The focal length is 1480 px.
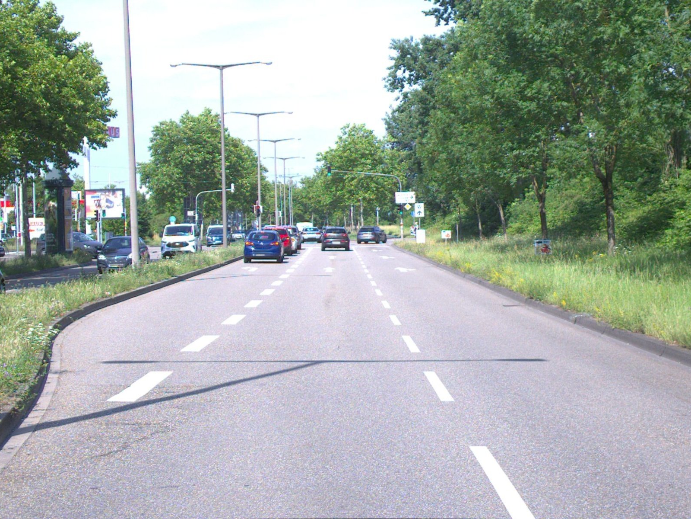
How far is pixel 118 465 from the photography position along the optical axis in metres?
9.78

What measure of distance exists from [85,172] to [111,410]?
60.9 metres

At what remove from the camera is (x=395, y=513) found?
815 cm

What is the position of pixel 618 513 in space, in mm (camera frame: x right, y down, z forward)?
(1497, 1384, 8120)

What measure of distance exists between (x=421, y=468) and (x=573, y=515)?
5.80 ft

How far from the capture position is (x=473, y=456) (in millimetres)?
10211

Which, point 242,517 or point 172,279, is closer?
point 242,517

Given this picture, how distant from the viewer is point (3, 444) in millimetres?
10181

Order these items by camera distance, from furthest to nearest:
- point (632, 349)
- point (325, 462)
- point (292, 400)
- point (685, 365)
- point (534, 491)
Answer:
point (632, 349) > point (685, 365) > point (292, 400) > point (325, 462) > point (534, 491)

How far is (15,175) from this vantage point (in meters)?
60.8

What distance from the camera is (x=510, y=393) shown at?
1432cm

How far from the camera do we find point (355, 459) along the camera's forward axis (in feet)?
32.8

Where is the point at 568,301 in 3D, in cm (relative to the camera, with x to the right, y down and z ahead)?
(440, 82, 2916)

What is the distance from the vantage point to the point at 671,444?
10833mm

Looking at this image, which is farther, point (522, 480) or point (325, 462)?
point (325, 462)

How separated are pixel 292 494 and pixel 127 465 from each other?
142 cm

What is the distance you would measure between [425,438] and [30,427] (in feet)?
10.3

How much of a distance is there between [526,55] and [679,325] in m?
26.7

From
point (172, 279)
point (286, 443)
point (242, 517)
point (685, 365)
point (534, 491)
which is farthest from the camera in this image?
point (172, 279)

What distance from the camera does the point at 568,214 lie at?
75214 mm

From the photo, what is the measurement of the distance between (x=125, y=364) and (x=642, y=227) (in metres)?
41.4

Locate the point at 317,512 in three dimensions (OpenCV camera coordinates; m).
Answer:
(-0.15, 1.37, 8.12)

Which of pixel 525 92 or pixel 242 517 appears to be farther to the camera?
pixel 525 92
